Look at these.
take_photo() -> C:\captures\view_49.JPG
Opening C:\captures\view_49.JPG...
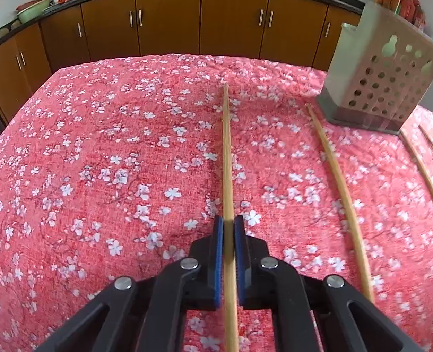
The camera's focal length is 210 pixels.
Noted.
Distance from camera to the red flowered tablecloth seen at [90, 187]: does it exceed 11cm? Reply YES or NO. YES
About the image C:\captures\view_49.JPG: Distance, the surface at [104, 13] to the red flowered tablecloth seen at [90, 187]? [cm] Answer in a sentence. The estimated distance from the red flowered tablecloth seen at [90, 187] to the surface at [104, 13] is 133.2cm.
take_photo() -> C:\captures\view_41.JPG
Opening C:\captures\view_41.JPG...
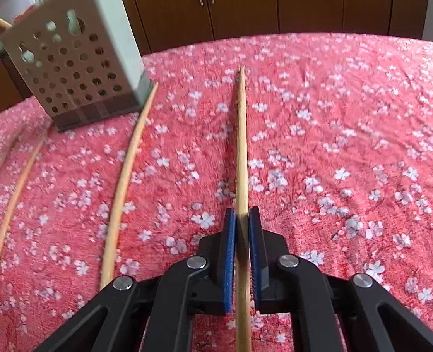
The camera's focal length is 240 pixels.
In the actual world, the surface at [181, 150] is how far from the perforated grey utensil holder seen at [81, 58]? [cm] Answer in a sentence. Going straight from the surface at [181, 150] to the perforated grey utensil holder seen at [81, 58] covers 13.1cm.
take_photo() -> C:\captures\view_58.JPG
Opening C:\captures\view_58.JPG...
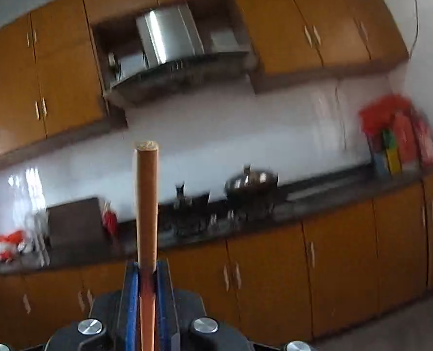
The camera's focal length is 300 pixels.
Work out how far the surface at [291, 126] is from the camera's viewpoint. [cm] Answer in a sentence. The surface at [291, 126] has a depth from the camera of 196.8cm.
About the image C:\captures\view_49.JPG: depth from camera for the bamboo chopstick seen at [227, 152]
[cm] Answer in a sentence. The distance between the camera and the bamboo chopstick seen at [227, 152] comes out to 16.6cm.
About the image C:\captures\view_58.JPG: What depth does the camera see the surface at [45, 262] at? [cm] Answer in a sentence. The surface at [45, 262] is at a depth of 139.9cm.
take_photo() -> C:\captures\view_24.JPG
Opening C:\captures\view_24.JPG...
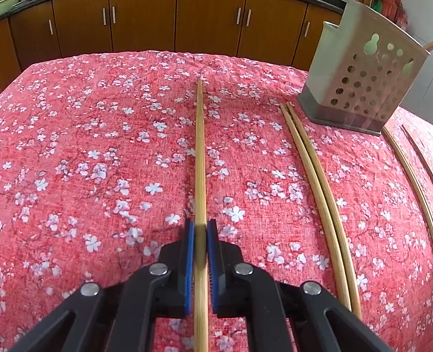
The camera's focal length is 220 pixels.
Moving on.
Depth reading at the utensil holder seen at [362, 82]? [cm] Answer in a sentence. The camera sees the utensil holder seen at [362, 82] at a depth of 18.0cm.
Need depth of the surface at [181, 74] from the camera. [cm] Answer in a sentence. The picture puts the surface at [181, 74] at a depth of 24.6cm.
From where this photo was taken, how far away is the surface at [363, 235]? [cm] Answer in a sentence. The camera sees the surface at [363, 235] at a depth of 14.4cm.
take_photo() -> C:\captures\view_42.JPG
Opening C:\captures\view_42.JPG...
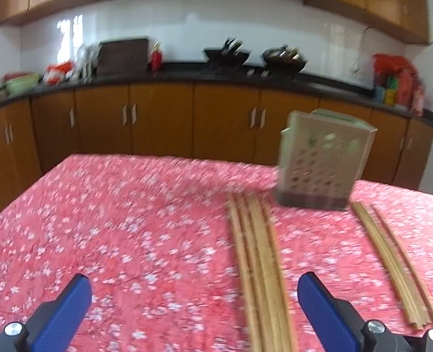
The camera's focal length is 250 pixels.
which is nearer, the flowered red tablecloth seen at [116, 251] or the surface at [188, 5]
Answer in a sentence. Between the flowered red tablecloth seen at [116, 251] and the surface at [188, 5], the lens is nearest to the flowered red tablecloth seen at [116, 251].
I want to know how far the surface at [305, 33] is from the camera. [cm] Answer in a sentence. The camera depth at the surface at [305, 33] is 169.6cm.
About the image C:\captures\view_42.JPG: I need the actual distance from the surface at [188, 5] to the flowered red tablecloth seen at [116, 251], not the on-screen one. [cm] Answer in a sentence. The direct distance between the surface at [188, 5] and the flowered red tablecloth seen at [116, 251] works out to 197.2cm.
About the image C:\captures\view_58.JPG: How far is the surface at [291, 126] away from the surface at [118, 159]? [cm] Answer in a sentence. A straight line from the surface at [291, 126] to the surface at [118, 159] would be 118.7cm long.
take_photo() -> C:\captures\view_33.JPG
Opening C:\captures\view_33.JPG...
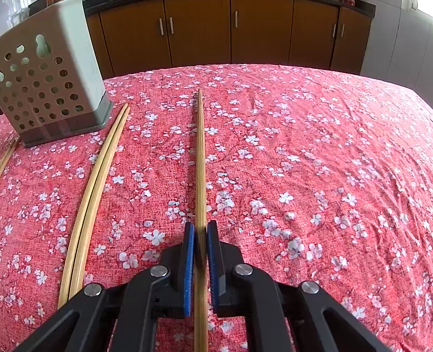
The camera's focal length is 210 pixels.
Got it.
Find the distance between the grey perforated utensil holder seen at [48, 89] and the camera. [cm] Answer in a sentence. From the viewpoint of this photo, the grey perforated utensil holder seen at [48, 89] is 14.8cm away.
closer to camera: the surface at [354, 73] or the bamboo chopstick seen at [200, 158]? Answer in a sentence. The surface at [354, 73] and the bamboo chopstick seen at [200, 158] differ in depth, and the closer of them is the bamboo chopstick seen at [200, 158].
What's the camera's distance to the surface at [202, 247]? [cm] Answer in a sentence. Measured from the camera, the surface at [202, 247] is 11.4cm away.
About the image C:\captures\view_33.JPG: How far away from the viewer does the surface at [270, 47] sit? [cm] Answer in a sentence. The range from the camera to the surface at [270, 47] is 119.3cm.
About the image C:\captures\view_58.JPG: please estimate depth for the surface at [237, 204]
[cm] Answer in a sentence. Looking through the camera, the surface at [237, 204] is about 165.4cm away.
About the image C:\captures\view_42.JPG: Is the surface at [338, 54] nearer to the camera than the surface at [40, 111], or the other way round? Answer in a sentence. The nearer to the camera, of the surface at [40, 111] and the surface at [338, 54], is the surface at [40, 111].
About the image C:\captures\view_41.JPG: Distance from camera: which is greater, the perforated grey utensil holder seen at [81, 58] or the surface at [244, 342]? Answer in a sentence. Measured from the camera, the farther of the perforated grey utensil holder seen at [81, 58] and the surface at [244, 342] is the perforated grey utensil holder seen at [81, 58].
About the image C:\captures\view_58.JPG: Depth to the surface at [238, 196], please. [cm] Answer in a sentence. The distance from the camera to the surface at [238, 196] is 161.1cm.
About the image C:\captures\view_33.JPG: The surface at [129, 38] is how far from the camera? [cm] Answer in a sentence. From the lens, the surface at [129, 38] is about 98.9cm away.
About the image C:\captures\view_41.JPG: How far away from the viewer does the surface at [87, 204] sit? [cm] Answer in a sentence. The camera is separated from the surface at [87, 204] by 16.7cm.
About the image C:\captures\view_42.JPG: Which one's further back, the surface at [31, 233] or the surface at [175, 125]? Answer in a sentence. Between the surface at [175, 125] and the surface at [31, 233], the one that lies farther from the camera is the surface at [175, 125].
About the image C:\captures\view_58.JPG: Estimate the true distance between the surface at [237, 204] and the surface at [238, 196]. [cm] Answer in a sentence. From the surface at [237, 204] to the surface at [238, 196] it is 6.7cm.
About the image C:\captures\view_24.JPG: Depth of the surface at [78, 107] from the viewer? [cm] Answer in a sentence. The estimated depth of the surface at [78, 107] from the camera is 18.7cm.
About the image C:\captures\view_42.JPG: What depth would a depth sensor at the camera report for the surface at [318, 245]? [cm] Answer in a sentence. The z-distance from the camera to the surface at [318, 245] is 28.8cm.
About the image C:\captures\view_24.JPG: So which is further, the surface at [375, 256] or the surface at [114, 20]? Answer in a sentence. Checking the surface at [375, 256] against the surface at [114, 20], the farther from the camera turns out to be the surface at [114, 20].
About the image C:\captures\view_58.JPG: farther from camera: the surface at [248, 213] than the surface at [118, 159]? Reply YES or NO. NO
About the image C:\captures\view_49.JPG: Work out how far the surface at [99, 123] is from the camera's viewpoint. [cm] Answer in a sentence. The range from the camera to the surface at [99, 123] is 18.9cm.
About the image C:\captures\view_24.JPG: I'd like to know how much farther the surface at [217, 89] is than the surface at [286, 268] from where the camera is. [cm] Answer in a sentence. The range offset of the surface at [217, 89] beyond the surface at [286, 268] is 11.1cm.
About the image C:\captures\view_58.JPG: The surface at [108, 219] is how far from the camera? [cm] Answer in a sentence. The range from the camera to the surface at [108, 219] is 183.3cm.
